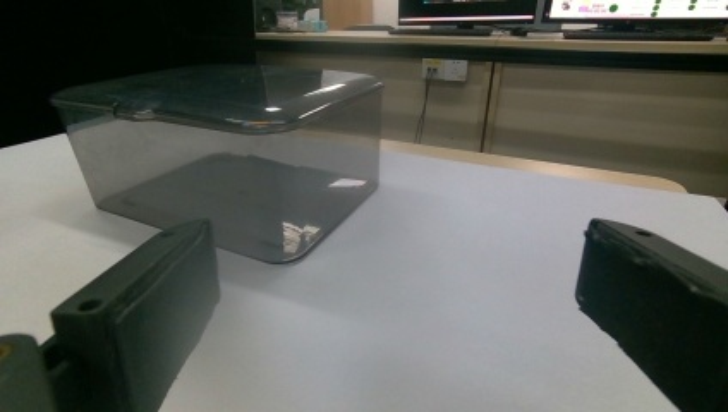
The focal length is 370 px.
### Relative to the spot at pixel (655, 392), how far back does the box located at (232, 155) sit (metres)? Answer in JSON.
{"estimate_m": 0.058}

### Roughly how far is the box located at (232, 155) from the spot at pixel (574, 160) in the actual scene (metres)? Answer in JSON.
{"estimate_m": 1.490}

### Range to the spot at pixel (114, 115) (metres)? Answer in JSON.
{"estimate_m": 0.261}

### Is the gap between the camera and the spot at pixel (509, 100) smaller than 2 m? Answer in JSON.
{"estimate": true}

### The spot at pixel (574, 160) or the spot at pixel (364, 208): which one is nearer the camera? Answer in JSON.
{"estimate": "spot at pixel (364, 208)"}

